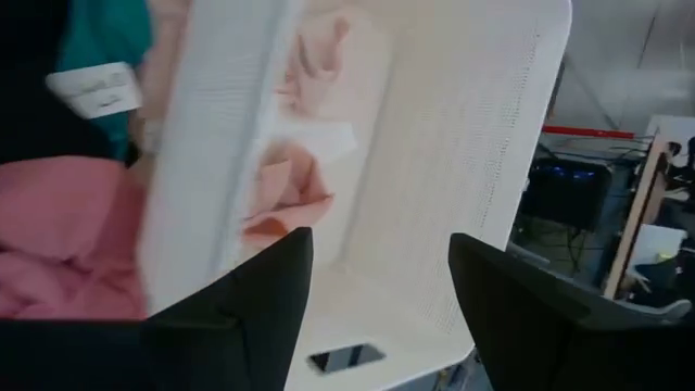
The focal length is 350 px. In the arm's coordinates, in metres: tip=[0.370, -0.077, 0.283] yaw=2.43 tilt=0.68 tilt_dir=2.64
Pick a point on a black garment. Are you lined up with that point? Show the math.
Black garment: at (45, 131)
Where the gripper would land if lowered vertically: (168, 161)
Error right in the image ≈ -0.083 m
Error up in the image ≈ 0.032 m
Image right, in the arm's axes = (cos(yaw), sin(yaw)) = (cos(2.43), sin(2.43)) = (-0.757, 0.653)
Image up, in the arm's axes = (-sin(yaw), cos(yaw)) = (-0.653, -0.757)
Move = error right * image right + error up * image up = -0.083 * (-0.757, 0.653) + 0.032 * (-0.653, -0.757) = (0.042, -0.078) m
New position = tip + move = (0.370, -0.077) + (0.042, -0.078) = (0.412, -0.155) m
Distance to move = sqrt(0.042^2 + (-0.078)^2) = 0.089 m
Lined up (within 0.02 m)? 0.089 >= 0.02, so no
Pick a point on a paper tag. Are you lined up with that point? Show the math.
Paper tag: at (98, 90)
Where the gripper would land if lowered vertically: (168, 161)
Error right in the image ≈ -0.049 m
Error up in the image ≈ 0.060 m
Image right, in the arm's axes = (cos(yaw), sin(yaw)) = (cos(2.43), sin(2.43)) = (-0.757, 0.653)
Image up, in the arm's axes = (-sin(yaw), cos(yaw)) = (-0.653, -0.757)
Move = error right * image right + error up * image up = -0.049 * (-0.757, 0.653) + 0.060 * (-0.653, -0.757) = (-0.002, -0.077) m
New position = tip + move = (0.370, -0.077) + (-0.002, -0.077) = (0.368, -0.154) m
Distance to move = sqrt((-0.002)^2 + (-0.077)^2) = 0.077 m
Lined up (within 0.02 m)? 0.077 >= 0.02, so no
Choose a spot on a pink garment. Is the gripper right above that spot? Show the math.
Pink garment: at (71, 196)
Where the gripper would land if lowered vertically: (168, 161)
Error right in the image ≈ -0.075 m
Error up in the image ≈ -0.014 m
Image right, in the arm's axes = (cos(yaw), sin(yaw)) = (cos(2.43), sin(2.43)) = (-0.757, 0.653)
Image up, in the arm's axes = (-sin(yaw), cos(yaw)) = (-0.653, -0.757)
Move = error right * image right + error up * image up = -0.075 * (-0.757, 0.653) + (-0.014) * (-0.653, -0.757) = (0.066, -0.038) m
New position = tip + move = (0.370, -0.077) + (0.066, -0.038) = (0.436, -0.115) m
Distance to move = sqrt(0.066^2 + (-0.038)^2) = 0.076 m
Lined up (within 0.02 m)? 0.076 >= 0.02, so no
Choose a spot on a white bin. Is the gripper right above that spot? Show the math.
White bin: at (479, 48)
Where the gripper would land if lowered vertically: (168, 161)
Error right in the image ≈ 0.319 m
Error up in the image ≈ 0.119 m
Image right, in the arm's axes = (cos(yaw), sin(yaw)) = (cos(2.43), sin(2.43)) = (-0.757, 0.653)
Image up, in the arm's axes = (-sin(yaw), cos(yaw)) = (-0.653, -0.757)
Move = error right * image right + error up * image up = 0.319 * (-0.757, 0.653) + 0.119 * (-0.653, -0.757) = (-0.319, 0.118) m
New position = tip + move = (0.370, -0.077) + (-0.319, 0.118) = (0.051, 0.041) m
Distance to move = sqrt((-0.319)^2 + 0.118^2) = 0.340 m
Lined up (within 0.02 m)? 0.340 >= 0.02, so no
